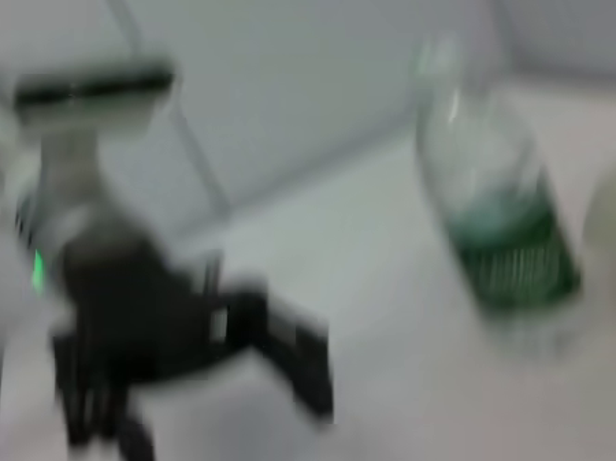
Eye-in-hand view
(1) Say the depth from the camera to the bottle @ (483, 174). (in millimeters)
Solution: Roughly 407mm.
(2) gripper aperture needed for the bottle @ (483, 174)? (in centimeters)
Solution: Roughly 5.6cm.
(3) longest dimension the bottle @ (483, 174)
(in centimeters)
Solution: Roughly 16.8cm.
